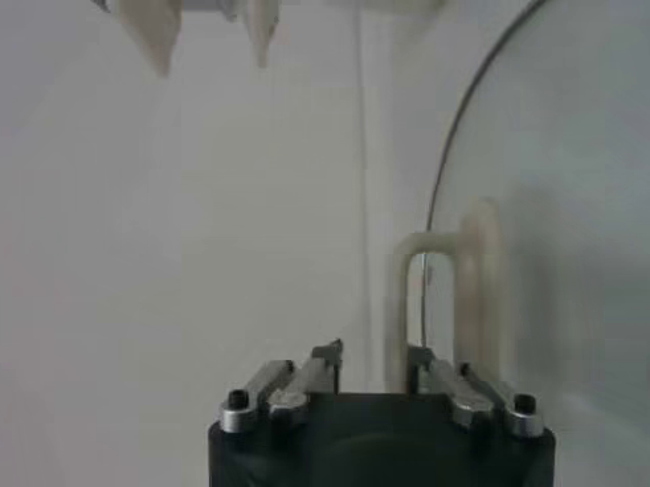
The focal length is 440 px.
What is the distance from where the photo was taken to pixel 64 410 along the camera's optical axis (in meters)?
0.581

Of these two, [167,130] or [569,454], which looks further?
[167,130]

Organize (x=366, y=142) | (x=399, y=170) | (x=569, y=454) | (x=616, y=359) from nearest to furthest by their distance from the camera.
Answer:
(x=616, y=359)
(x=569, y=454)
(x=399, y=170)
(x=366, y=142)

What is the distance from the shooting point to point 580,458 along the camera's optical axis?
0.192 meters

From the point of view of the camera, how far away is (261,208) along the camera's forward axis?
0.583 meters

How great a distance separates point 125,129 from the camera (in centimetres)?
56.8

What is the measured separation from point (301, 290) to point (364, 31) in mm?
337

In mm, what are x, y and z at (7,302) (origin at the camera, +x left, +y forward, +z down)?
(400, 571, 74)

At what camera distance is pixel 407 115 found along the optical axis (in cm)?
39.5

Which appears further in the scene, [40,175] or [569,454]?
[40,175]

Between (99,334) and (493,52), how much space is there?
560mm

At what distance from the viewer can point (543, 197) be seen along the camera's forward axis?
8.15 inches

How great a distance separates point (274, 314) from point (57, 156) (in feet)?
1.107

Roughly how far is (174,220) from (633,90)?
52.6cm

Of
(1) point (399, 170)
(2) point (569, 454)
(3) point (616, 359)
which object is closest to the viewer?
(3) point (616, 359)

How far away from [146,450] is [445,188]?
52.7cm

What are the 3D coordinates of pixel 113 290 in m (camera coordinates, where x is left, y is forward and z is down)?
(0.272, 0.577, 0.061)

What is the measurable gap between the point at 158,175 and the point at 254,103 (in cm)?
15.5

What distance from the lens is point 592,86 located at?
0.171 metres

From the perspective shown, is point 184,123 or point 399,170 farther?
point 184,123

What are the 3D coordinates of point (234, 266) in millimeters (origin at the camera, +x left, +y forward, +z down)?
(118, 584, 31)

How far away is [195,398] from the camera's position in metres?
0.588

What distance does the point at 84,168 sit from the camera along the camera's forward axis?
0.567m
